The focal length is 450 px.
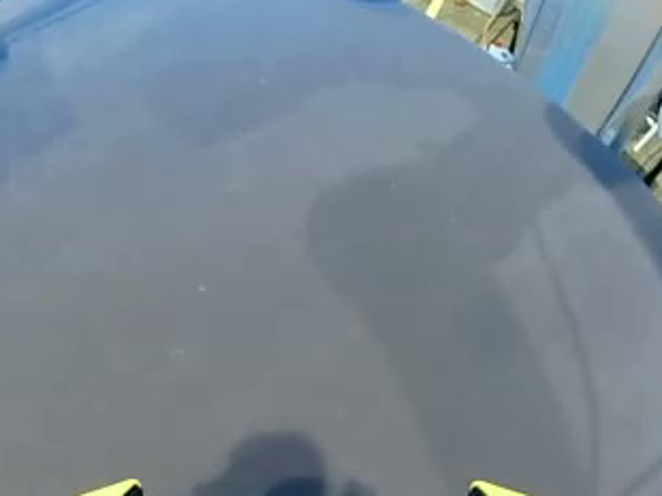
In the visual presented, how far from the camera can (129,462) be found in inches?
10.94

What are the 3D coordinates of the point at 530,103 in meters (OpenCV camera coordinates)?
(0.253, -0.191, 0.519)

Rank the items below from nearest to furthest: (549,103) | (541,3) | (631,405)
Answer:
(631,405) < (549,103) < (541,3)

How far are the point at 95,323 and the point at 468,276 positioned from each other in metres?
0.319

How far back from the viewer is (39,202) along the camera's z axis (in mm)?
399

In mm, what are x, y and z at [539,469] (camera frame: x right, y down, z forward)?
(166, 165, 294)

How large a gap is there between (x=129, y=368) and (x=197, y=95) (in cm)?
31.8

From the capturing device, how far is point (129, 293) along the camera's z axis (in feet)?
1.148

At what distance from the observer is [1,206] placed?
39.5cm

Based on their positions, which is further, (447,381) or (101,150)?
(101,150)

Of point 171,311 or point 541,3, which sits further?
point 541,3

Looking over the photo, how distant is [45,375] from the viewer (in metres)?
0.306

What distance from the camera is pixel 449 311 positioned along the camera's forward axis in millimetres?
359

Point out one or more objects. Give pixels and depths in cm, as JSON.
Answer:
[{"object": "dark worktop", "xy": [334, 182], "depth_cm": 42.2}]

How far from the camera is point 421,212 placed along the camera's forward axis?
1.347ft

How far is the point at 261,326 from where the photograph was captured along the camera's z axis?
342 mm

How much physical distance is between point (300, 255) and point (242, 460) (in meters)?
0.172

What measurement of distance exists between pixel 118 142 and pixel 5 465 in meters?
0.340
